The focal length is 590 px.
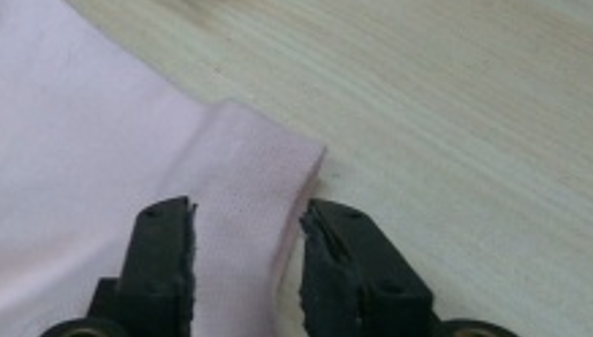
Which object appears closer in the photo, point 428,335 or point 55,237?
point 428,335

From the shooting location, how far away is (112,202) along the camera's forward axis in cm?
14.0

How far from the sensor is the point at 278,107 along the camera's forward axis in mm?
161

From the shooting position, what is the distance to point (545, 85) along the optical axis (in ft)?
0.537

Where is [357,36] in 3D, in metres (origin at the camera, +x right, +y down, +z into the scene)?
(0.016, -0.036, 0.172)

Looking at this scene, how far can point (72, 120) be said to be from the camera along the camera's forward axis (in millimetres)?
156

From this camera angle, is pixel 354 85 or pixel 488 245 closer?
pixel 488 245

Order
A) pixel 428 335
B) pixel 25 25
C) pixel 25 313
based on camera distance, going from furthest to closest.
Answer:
pixel 25 25 → pixel 25 313 → pixel 428 335

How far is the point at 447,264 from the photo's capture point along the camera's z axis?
14.2 cm

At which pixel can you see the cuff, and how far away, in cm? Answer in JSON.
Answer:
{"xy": [240, 178], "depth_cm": 13.0}

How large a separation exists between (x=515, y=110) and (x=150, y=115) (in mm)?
93

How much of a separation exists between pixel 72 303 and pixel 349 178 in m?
0.074

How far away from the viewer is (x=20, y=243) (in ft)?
0.433

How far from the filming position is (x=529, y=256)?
0.143 m

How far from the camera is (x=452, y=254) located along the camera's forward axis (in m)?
0.143

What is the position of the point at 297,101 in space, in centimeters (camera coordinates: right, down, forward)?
(0.0, -1.8, 16.2)

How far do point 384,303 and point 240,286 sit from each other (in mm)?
51
